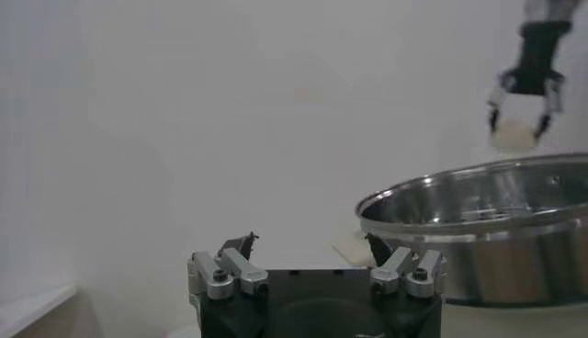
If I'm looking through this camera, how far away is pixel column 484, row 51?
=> 72.4 centimeters
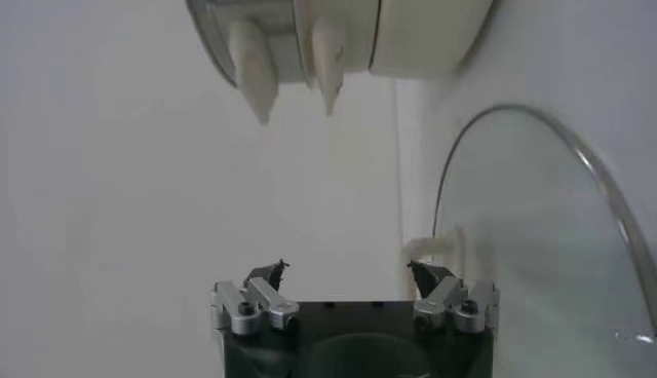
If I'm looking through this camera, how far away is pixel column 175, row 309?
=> 60.5 centimeters
